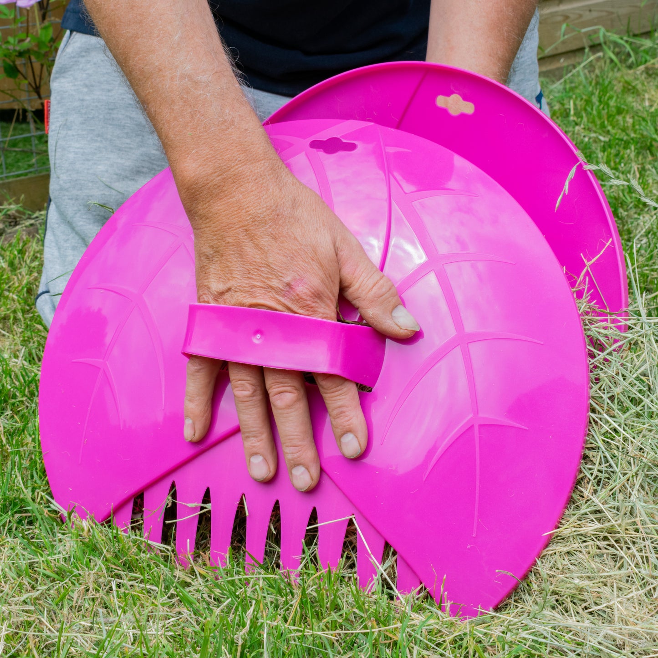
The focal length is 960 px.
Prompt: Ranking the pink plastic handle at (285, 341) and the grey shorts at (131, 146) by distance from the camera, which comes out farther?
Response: The grey shorts.

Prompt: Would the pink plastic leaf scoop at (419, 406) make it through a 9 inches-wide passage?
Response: No.

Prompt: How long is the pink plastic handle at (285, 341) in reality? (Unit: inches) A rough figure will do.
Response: 4 inches.

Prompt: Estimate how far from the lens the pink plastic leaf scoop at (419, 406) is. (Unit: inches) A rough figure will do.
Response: 22 inches.

